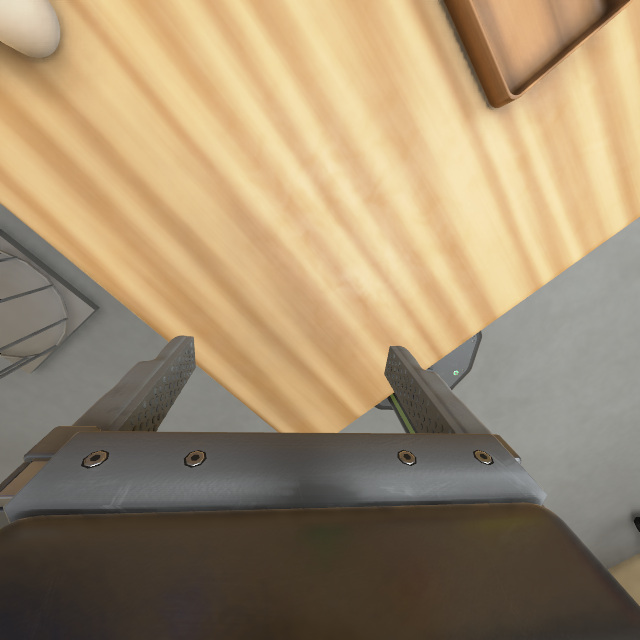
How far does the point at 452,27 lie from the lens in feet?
0.869

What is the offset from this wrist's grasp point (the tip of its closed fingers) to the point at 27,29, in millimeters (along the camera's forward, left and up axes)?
(53, 212, 246)

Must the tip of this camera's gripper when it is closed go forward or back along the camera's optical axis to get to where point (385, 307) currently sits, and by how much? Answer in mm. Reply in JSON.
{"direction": "forward", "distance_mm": 200}

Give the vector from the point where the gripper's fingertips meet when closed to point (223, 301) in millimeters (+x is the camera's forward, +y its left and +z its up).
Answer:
(176, 103, 44)

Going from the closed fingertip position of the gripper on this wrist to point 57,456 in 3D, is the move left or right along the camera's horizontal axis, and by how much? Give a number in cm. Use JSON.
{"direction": "left", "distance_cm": 4.2}

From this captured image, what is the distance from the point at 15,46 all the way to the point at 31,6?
1.40 inches

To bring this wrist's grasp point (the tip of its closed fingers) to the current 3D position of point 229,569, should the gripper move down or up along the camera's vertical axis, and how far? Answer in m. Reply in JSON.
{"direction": "down", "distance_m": 0.018}

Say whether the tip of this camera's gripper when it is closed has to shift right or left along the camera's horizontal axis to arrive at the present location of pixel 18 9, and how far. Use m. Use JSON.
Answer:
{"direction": "left", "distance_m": 0.206}

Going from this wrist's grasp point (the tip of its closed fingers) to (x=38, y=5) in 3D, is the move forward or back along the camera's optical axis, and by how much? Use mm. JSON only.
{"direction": "forward", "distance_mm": 54}

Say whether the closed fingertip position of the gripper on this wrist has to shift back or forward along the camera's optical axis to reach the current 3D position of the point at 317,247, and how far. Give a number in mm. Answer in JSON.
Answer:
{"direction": "forward", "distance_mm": 164}

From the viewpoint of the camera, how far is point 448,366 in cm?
98.6

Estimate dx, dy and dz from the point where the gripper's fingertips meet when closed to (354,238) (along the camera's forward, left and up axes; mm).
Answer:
(164, -55, 117)

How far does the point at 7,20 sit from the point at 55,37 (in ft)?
0.136

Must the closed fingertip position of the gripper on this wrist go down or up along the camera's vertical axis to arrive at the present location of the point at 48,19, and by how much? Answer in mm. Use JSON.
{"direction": "up", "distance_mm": 266}

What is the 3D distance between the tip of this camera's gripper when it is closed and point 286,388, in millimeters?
243

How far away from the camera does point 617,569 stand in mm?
2088

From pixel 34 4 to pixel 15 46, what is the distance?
0.120ft

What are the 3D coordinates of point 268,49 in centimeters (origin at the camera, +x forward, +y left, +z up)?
(25.7, 4.8, 25.1)

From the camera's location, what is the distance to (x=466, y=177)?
31.4 centimetres

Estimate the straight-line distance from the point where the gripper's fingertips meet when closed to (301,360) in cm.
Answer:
21.8
